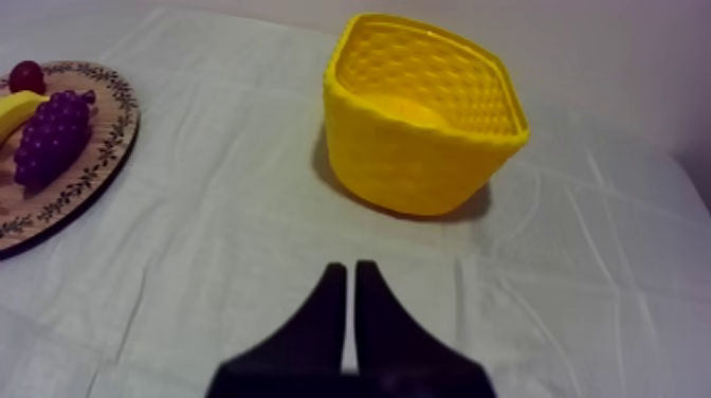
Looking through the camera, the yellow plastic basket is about 49.4 centimeters away.
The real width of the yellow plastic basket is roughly 15.9 centimeters.
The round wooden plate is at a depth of 25.8 centimeters.
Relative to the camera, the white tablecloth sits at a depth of 38.8 centimeters.
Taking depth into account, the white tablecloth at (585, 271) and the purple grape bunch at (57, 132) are 53.7 centimeters apart.
